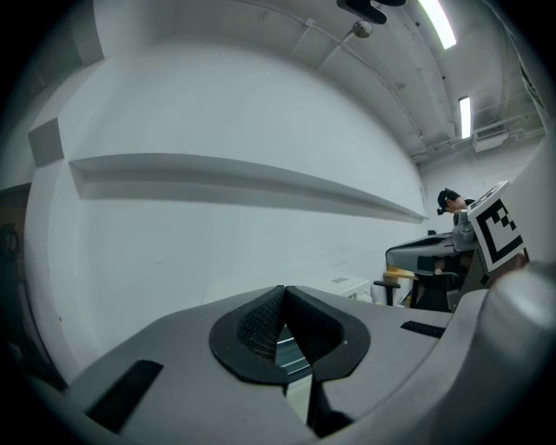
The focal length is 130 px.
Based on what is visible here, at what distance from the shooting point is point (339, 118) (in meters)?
0.900

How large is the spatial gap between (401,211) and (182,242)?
8.214 feet

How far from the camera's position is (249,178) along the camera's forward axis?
69.3cm

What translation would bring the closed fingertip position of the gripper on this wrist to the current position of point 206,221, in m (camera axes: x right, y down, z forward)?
(-0.367, -0.057, 0.465)

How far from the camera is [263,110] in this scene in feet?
1.951

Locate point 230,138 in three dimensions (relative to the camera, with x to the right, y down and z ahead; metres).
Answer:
(-0.228, -0.372, 0.506)

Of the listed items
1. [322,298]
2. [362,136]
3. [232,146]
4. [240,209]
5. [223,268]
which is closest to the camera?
[322,298]

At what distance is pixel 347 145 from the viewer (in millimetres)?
865

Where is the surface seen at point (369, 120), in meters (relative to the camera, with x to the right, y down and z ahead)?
(1.106, -1.283, 1.221)

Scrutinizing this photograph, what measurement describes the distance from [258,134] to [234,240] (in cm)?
53.3

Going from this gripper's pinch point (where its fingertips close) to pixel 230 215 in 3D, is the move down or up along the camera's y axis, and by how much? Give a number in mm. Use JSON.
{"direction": "up", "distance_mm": 88}

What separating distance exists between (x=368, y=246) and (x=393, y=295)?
547mm

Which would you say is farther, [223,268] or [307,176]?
[307,176]

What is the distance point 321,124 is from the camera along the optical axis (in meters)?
0.771

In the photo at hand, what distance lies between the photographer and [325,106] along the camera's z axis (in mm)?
850

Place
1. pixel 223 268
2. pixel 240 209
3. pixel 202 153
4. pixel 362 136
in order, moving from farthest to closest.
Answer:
pixel 362 136 > pixel 240 209 > pixel 223 268 > pixel 202 153

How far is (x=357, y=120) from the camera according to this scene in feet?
3.460

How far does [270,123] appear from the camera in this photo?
601 millimetres

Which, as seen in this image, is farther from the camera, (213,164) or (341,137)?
(341,137)

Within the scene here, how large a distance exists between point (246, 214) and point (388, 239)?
5.298 feet

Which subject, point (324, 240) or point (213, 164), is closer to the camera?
point (213, 164)

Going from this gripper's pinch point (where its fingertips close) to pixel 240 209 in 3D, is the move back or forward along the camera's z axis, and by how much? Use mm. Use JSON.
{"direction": "forward", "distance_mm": 543}

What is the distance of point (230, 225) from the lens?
2.038 feet

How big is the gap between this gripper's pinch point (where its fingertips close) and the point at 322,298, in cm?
3.4

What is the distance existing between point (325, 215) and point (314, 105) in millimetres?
849

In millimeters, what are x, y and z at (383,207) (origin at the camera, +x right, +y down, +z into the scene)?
(1210, -176, 1331)

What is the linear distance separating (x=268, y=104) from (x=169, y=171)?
65.3cm
